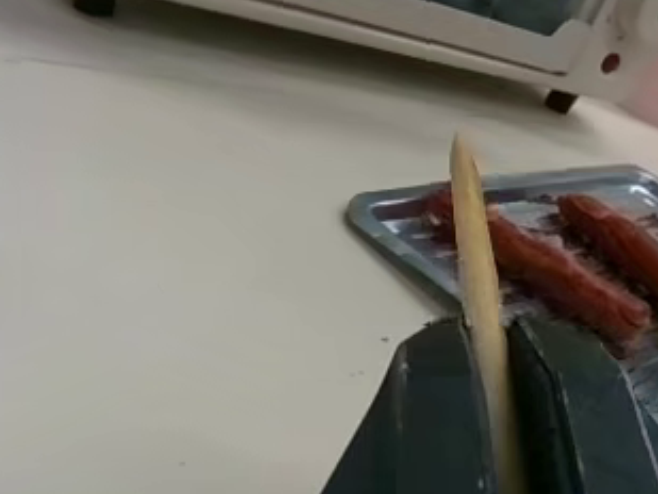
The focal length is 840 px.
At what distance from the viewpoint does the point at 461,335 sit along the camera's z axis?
83 millimetres

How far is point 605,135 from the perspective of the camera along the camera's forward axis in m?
0.507

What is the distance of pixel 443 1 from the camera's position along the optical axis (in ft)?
1.340

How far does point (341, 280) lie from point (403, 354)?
0.183 m

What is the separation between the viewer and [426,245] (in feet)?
0.970

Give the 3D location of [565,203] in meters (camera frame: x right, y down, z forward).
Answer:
(0.101, -0.019, 0.352)

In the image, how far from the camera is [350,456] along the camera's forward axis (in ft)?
0.231

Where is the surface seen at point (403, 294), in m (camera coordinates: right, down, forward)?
(0.024, 0.016, 0.267)

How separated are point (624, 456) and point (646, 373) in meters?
0.221

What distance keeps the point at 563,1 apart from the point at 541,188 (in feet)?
0.385

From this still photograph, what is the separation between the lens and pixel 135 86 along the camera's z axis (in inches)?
13.10

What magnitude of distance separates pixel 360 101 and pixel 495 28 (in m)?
0.080

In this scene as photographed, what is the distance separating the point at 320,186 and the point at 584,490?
0.844 ft

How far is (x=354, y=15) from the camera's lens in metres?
0.392

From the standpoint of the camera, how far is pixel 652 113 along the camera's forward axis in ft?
1.868

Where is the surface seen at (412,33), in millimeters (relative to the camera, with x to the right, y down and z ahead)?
(40, -103, 406)

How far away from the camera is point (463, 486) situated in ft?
0.206
